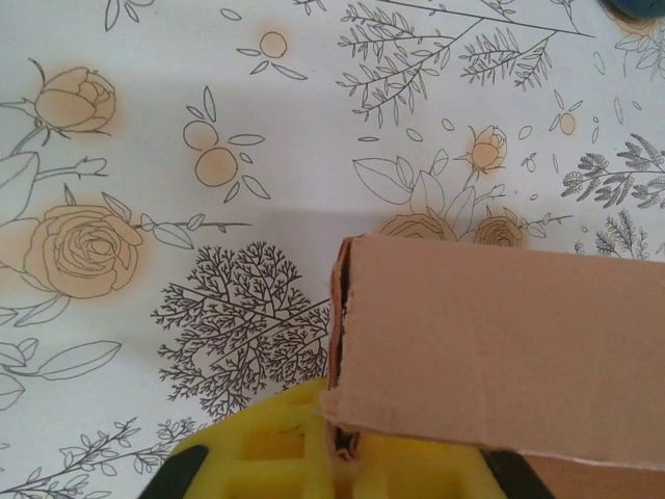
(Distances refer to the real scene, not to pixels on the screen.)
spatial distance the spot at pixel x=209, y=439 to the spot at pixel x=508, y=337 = 0.05 metres
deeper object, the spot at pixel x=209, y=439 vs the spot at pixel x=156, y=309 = The spot at pixel x=156, y=309
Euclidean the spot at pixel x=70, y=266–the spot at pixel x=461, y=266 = 0.10 metres
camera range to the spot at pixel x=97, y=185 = 0.11 metres
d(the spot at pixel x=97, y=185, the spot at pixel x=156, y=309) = 0.04 metres
